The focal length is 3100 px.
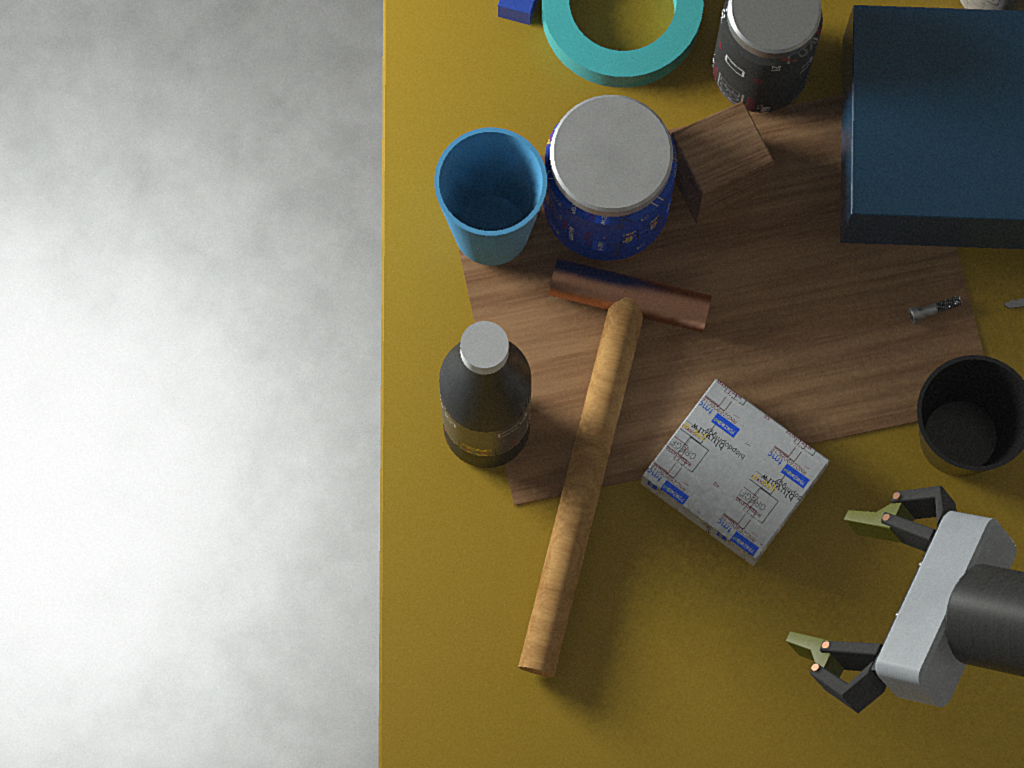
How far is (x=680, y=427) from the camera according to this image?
6.922 feet

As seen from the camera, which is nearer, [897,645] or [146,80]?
[897,645]

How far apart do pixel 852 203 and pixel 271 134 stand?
3.671 ft

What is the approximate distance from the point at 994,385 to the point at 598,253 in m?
0.286

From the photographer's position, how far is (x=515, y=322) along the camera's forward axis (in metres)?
2.156

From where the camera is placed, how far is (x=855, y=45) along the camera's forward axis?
83.77 inches

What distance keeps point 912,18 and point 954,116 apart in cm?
7.6

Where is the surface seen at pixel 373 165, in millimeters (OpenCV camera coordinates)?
(-139, -219, 3101)

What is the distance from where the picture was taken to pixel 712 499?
6.884 ft

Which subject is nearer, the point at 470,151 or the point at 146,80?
the point at 470,151

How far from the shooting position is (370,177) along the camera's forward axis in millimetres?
3098

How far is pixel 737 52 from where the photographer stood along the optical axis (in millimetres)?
2092

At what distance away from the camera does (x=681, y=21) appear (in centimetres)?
218.4

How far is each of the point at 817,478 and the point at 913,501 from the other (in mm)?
290

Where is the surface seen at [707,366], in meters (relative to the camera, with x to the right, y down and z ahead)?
(0.136, -0.012, 2.149)

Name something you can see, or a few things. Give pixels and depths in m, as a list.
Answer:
- bottle (485,397): 1.971 m
- cup (971,415): 2.138 m

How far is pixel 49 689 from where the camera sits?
117.27 inches

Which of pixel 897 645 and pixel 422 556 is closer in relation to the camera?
pixel 897 645
